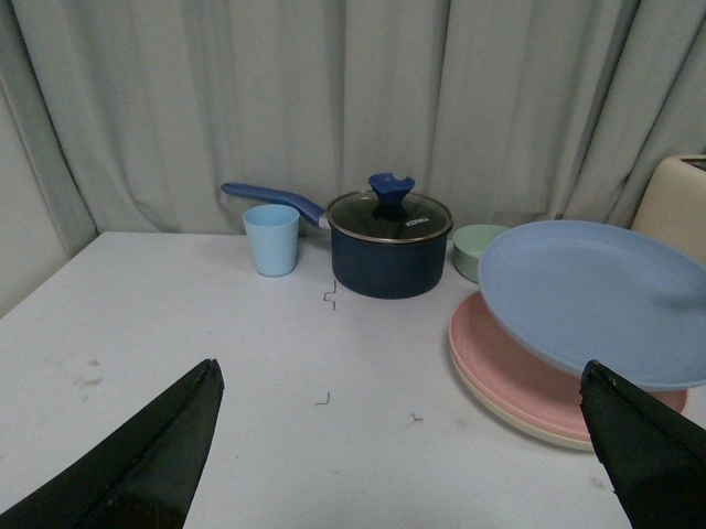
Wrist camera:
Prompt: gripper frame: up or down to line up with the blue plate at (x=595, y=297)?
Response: down

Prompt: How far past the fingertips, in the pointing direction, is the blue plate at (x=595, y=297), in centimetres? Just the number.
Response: 29.0

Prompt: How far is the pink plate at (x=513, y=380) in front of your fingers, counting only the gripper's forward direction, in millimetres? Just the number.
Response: 239

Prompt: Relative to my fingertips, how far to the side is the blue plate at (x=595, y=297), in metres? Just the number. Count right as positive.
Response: 0.235

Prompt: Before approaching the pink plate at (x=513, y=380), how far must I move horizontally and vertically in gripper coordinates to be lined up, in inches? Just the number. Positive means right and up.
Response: [5.8, -9.3]

